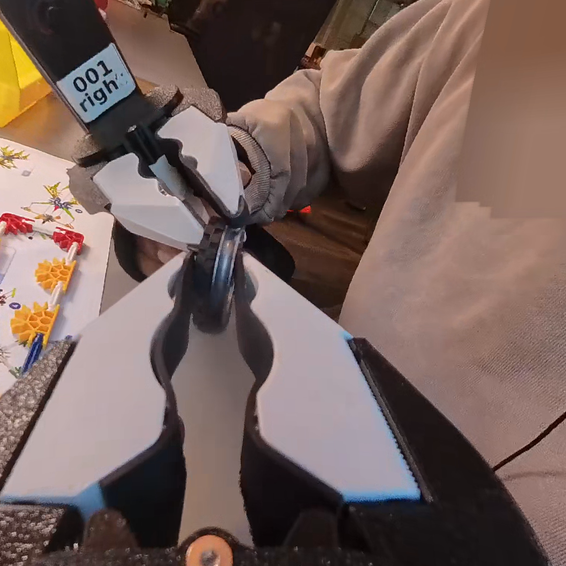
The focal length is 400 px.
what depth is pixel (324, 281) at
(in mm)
Roughly 2119 mm from the viewpoint.
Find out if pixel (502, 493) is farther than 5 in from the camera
no
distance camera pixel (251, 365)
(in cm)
It's about 11.3 cm away.
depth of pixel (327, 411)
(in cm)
It's about 7.9 cm away.
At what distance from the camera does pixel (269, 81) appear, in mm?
1150 mm or so.
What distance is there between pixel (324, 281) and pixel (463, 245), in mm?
The distance is about 1880 mm.
